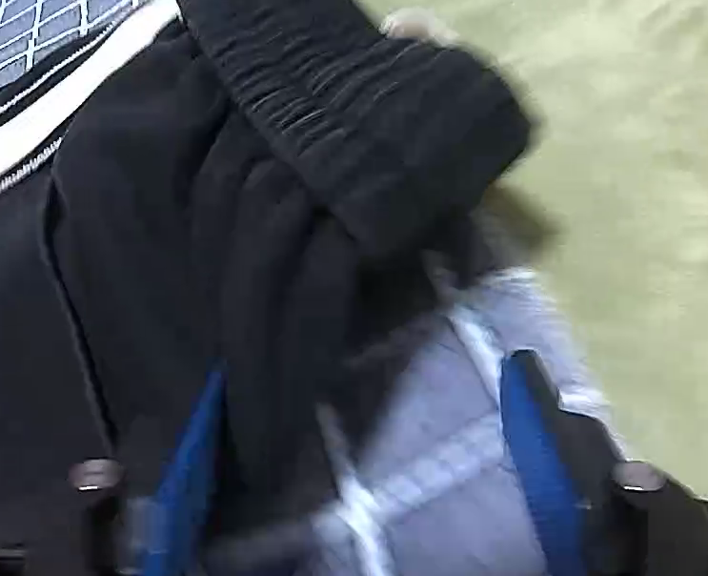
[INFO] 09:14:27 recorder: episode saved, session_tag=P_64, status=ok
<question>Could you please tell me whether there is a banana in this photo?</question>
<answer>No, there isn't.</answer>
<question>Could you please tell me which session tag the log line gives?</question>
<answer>The session tag in the log line is P_64.</answer>
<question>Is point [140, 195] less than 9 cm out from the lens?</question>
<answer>no</answer>
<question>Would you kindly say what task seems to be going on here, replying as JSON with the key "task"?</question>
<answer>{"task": "handling or folding a garment with a gripper"}</answer>
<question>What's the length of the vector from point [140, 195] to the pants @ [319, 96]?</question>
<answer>5.5 cm</answer>
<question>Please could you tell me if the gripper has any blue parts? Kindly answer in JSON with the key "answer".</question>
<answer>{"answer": "yes"}</answer>
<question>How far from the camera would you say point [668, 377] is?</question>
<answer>12.2 cm</answer>
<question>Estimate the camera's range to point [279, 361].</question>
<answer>12.3 cm</answer>
